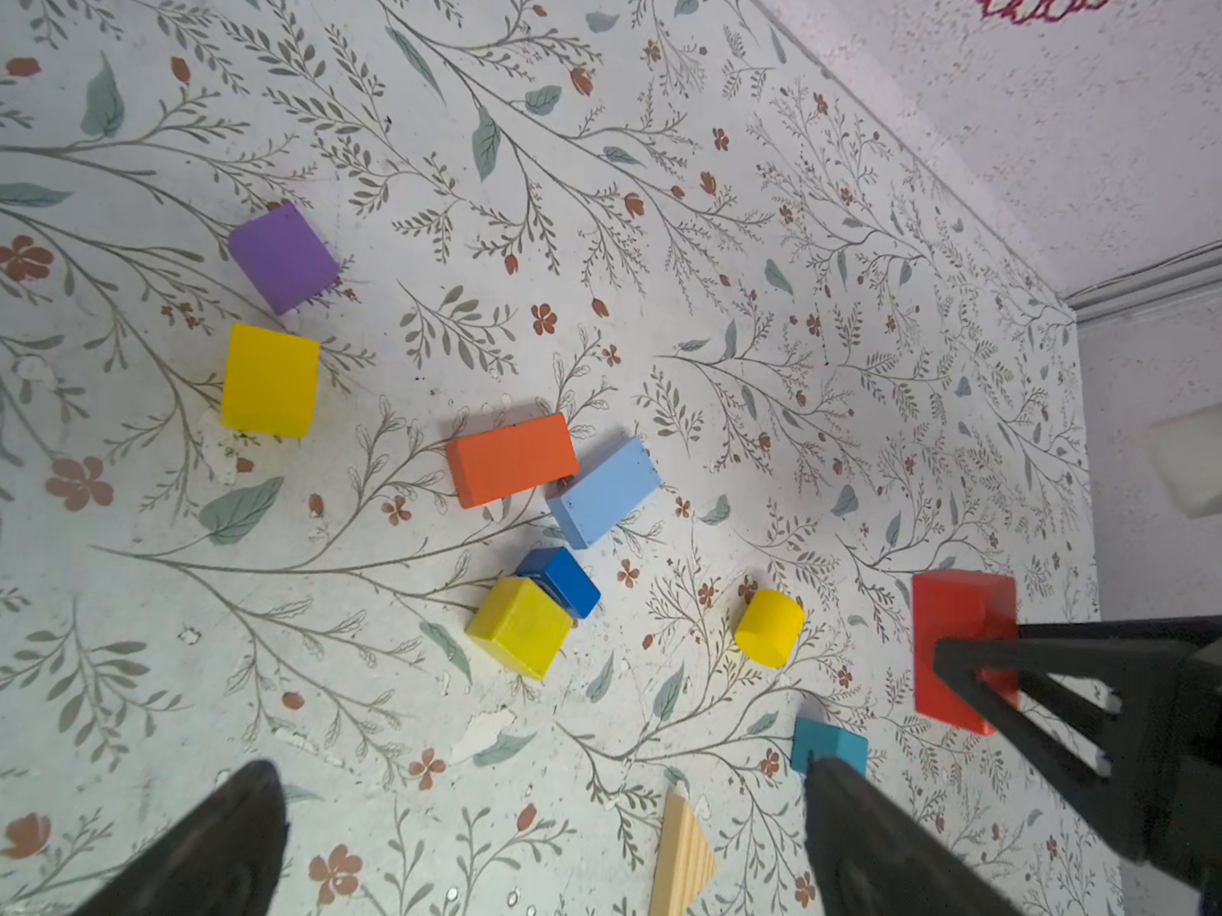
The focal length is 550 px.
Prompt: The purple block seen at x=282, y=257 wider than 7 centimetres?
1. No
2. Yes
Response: 1.

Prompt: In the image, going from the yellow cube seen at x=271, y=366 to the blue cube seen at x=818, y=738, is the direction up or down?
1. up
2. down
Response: 2.

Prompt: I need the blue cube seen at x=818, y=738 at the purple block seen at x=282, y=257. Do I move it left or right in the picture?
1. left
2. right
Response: 1.

